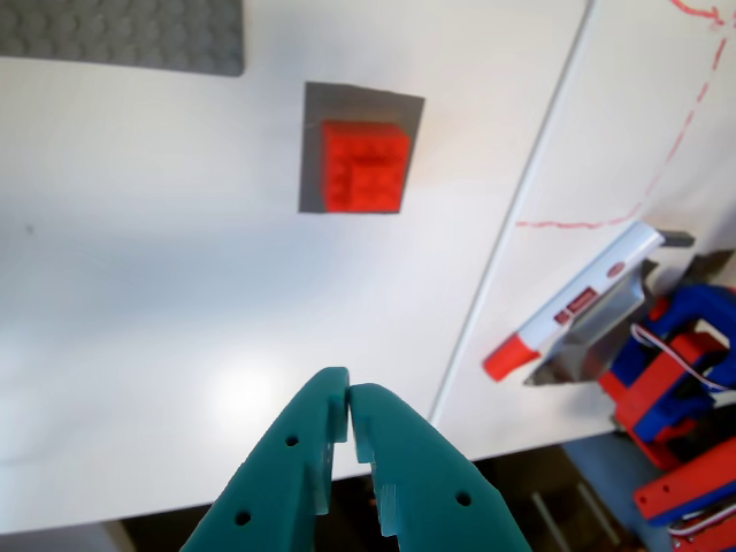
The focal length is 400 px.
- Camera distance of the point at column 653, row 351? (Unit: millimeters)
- 287 millimeters.
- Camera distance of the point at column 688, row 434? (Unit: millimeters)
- 283 millimeters.
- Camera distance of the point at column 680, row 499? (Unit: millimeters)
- 248 millimeters.
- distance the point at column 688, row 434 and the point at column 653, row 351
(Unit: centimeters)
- 6.2 centimeters.
